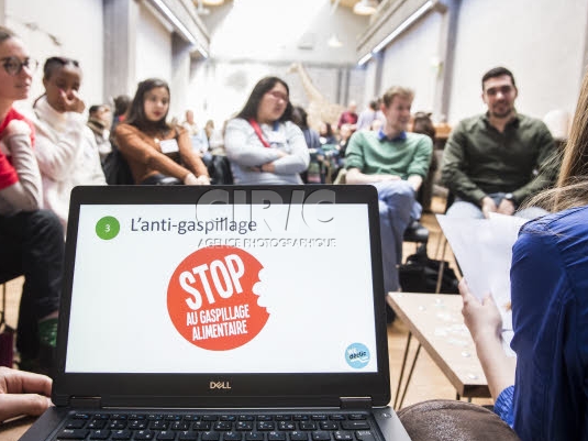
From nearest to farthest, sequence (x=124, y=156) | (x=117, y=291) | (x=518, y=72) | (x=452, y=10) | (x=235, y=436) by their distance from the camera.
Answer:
(x=235, y=436) → (x=117, y=291) → (x=124, y=156) → (x=518, y=72) → (x=452, y=10)

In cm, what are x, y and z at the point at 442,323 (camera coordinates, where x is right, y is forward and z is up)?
(40, 142, -28)

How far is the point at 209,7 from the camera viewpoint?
13.7m

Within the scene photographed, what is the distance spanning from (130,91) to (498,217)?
6959mm

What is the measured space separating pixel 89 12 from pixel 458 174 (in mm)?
5411

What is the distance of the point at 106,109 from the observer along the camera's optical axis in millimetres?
5150

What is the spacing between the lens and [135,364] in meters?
0.62

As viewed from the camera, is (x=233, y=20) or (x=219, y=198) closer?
(x=219, y=198)

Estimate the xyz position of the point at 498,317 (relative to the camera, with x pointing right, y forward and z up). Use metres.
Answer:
(0.34, 0.87, -0.16)

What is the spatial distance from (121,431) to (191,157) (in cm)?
231

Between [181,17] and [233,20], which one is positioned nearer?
[181,17]

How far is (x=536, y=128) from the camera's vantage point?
9.92 feet

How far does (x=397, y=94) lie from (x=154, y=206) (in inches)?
99.9

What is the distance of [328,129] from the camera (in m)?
8.71

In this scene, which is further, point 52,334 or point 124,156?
point 124,156

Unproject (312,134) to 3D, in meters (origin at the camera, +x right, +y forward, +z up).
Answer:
(0.17, 4.60, 0.77)

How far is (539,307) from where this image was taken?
1.95 ft

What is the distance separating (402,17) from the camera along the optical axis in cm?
937

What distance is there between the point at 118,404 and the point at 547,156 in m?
2.98

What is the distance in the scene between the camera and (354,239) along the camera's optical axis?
0.69 metres

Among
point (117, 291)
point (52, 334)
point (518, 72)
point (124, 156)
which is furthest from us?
point (518, 72)

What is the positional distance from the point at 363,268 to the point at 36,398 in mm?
435

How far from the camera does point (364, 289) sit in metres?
0.67
